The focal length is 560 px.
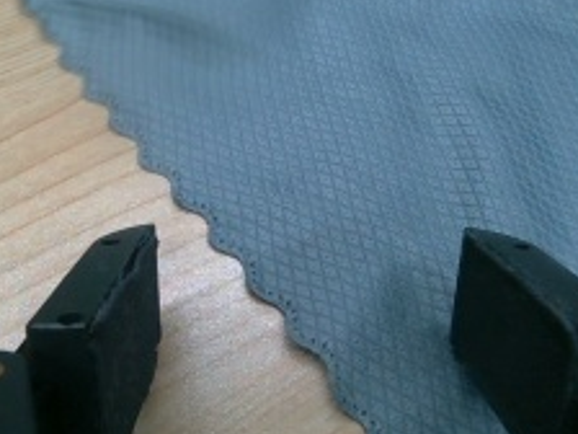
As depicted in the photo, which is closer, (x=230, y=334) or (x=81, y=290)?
(x=81, y=290)

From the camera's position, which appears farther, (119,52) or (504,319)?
(119,52)

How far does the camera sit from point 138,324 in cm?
8.0

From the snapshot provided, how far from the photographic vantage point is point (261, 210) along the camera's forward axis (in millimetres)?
122

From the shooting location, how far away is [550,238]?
0.121 m

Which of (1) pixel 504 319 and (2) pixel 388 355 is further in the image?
(2) pixel 388 355

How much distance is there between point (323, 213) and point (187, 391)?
0.048 meters

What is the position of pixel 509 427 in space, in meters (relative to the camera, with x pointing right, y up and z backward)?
(0.031, -0.030, -0.079)

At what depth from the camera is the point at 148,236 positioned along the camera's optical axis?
90mm

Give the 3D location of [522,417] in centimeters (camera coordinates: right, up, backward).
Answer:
(3.1, -2.7, -7.7)

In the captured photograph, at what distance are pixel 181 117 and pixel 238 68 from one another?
0.071 feet

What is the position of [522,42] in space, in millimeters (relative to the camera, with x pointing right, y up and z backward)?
(63, 47, -156)

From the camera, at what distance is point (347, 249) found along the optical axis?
0.119 metres

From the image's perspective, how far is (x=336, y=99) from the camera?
0.141m

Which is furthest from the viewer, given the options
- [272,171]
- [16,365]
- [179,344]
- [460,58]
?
[460,58]

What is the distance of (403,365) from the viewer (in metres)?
0.106

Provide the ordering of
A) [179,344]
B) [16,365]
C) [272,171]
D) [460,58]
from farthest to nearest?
1. [460,58]
2. [272,171]
3. [179,344]
4. [16,365]

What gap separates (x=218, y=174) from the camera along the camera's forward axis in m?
0.126

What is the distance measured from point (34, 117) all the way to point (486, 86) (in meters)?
0.113

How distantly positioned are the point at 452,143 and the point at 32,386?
4.21 inches

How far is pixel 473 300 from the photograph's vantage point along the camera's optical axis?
0.088 meters
